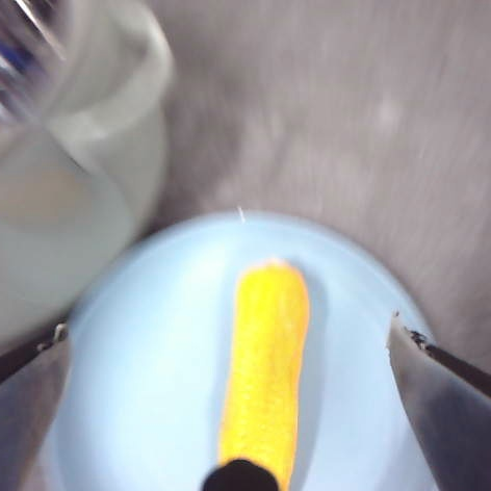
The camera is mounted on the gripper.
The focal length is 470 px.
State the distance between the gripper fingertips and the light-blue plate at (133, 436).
The gap is 0.150 m.
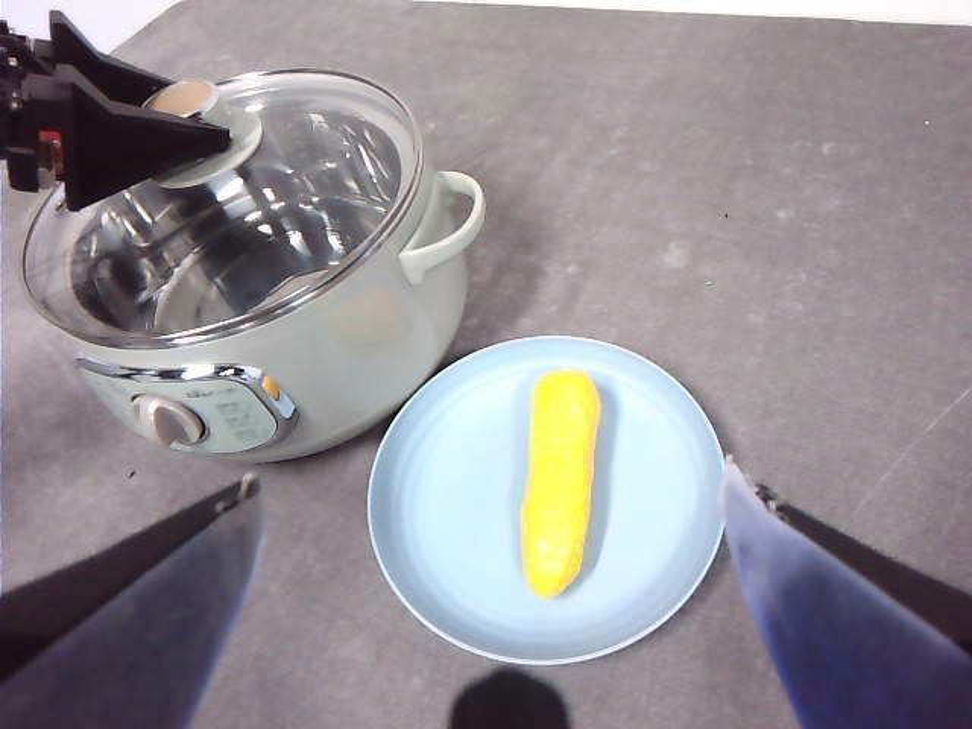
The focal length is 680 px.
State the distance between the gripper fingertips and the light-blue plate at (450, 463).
The gap is 0.288 m.
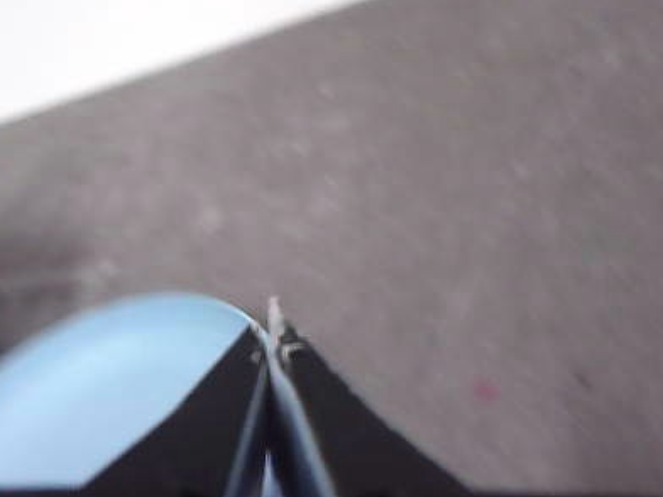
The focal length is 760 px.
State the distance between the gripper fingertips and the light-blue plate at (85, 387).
The gap is 0.288 m.
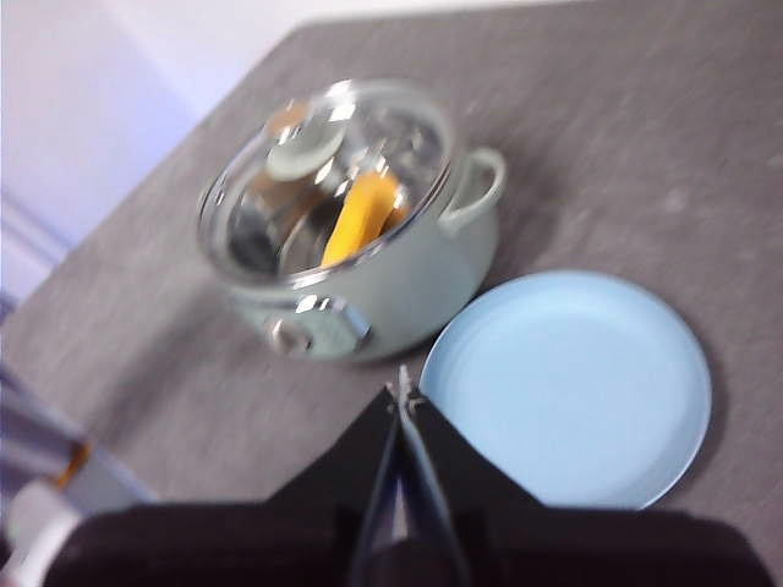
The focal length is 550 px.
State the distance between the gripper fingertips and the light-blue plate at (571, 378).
The gap is 0.308 m.
